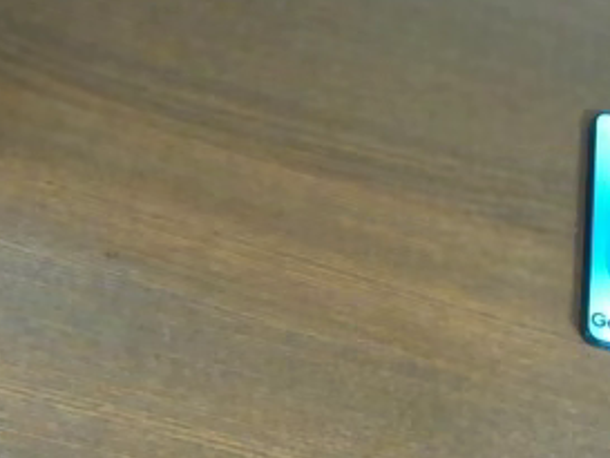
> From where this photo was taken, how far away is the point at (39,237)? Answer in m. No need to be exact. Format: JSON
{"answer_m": 0.39}
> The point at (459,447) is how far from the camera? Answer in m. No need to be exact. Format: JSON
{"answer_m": 0.37}
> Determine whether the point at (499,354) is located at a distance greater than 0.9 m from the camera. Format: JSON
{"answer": false}
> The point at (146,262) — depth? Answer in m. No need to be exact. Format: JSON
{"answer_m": 0.39}
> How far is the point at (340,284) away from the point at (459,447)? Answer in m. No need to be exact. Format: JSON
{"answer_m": 0.11}
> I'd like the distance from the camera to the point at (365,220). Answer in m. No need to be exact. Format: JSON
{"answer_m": 0.42}
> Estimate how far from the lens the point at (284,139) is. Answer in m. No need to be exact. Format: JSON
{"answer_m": 0.44}
